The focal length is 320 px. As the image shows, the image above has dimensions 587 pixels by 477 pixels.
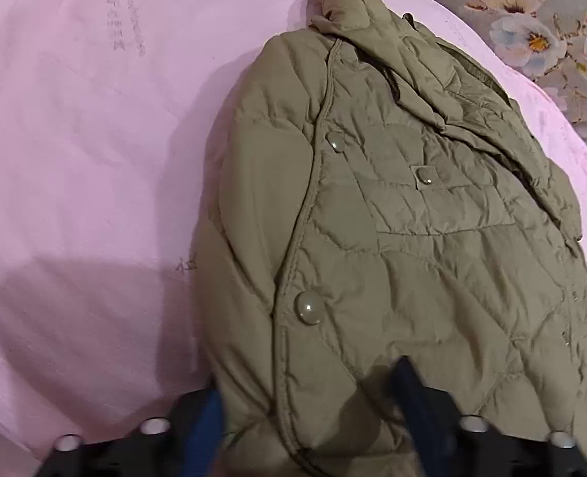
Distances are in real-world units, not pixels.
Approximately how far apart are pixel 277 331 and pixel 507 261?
0.16 meters

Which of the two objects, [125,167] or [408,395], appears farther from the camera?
[125,167]

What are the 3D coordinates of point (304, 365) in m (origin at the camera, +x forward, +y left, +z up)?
(0.102, -0.004, -0.043)

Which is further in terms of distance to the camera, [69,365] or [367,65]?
[367,65]

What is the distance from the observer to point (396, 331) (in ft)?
0.40

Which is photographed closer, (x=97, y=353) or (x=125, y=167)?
(x=97, y=353)

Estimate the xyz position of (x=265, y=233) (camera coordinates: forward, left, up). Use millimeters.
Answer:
(117, 10, 2)

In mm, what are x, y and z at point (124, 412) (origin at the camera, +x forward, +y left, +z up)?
(94, 65, -62)

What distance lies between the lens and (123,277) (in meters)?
0.12

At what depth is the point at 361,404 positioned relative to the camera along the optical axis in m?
0.10

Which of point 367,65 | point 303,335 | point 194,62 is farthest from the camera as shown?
point 367,65

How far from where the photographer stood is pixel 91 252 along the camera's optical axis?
0.376 ft

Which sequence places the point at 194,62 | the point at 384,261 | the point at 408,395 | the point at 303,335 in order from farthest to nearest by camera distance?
1. the point at 194,62
2. the point at 384,261
3. the point at 303,335
4. the point at 408,395

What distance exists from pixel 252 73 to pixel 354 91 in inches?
2.74

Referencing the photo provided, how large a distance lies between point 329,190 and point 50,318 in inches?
5.16

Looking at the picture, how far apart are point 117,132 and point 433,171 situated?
18.6 centimetres

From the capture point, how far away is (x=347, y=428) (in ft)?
0.31

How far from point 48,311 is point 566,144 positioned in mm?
1127

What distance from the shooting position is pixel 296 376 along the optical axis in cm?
9.9

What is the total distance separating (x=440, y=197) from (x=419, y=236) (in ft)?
0.14

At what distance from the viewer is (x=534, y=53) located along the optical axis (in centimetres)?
58.5

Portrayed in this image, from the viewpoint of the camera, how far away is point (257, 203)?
0.12 metres

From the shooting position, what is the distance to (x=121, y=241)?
0.12 m
